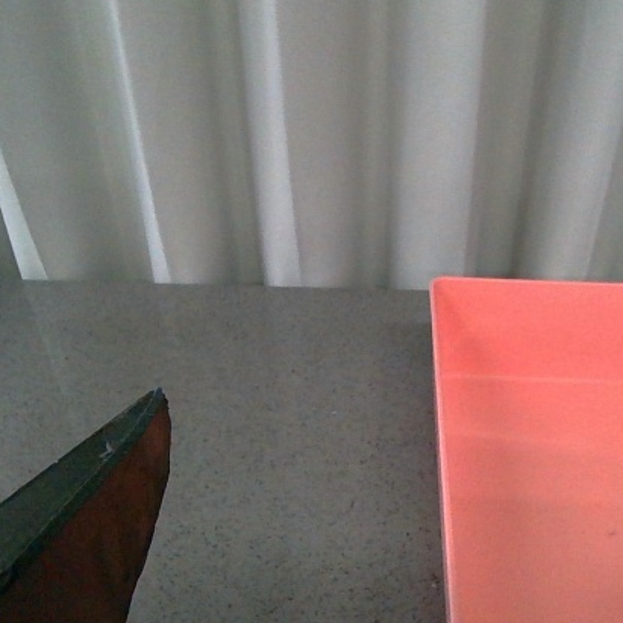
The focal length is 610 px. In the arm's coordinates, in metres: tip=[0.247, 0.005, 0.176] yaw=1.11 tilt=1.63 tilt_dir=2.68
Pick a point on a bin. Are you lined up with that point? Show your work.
Bin: pixel (588, 449)
Spot straight below the gripper: below the image
Offset right in the image: about 0.170 m
Offset up in the image: about 0.294 m
Image right, in the arm's axes = (cos(yaw), sin(yaw)) = (cos(1.11), sin(1.11)) = (0.445, 0.896)
Image up, in the arm's axes = (-sin(yaw), cos(yaw)) = (-0.896, 0.445)
Move = offset right * image right + offset up * image up = 0.170 * (0.445, 0.896) + 0.294 * (-0.896, 0.445) = (-0.188, 0.283) m
Goal = tip + move = (0.247, 0.005) + (-0.188, 0.283) = (0.059, 0.288) m
Length of the move = sqrt((-0.188)^2 + 0.283^2) = 0.340 m
Lined up (within 0.02 m)? 0.340 >= 0.02, so no
